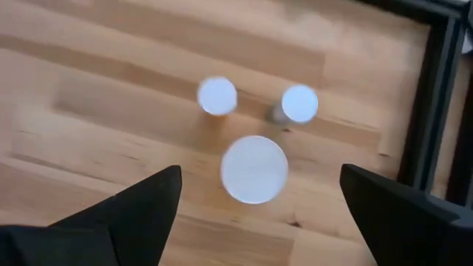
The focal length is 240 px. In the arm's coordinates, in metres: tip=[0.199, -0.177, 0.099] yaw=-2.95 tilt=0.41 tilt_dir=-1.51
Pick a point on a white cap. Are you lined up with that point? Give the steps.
White cap: pixel (253, 169)
Where the gripper would land: (254, 165)
Error right in the image ~ -0.001 m
Error up in the image ~ -0.003 m
Image right, in the arm's axes = (cos(yaw), sin(yaw)) = (cos(-2.95), sin(-2.95)) = (-0.982, -0.190)
Image up, in the arm's axes = (-sin(yaw), cos(yaw)) = (0.190, -0.982)
Move = error right * image right + error up * image up = -0.001 * (-0.982, -0.190) + (-0.003) * (0.190, -0.982) = (0.000, 0.003) m
Target = tip + move = (0.199, -0.177) + (0.000, 0.003) = (0.199, -0.174) m
Distance to move = sqrt(0.000**2 + 0.003**2) = 0.003 m
Lined up (within 0.02 m)? 0.003 < 0.02, so yes
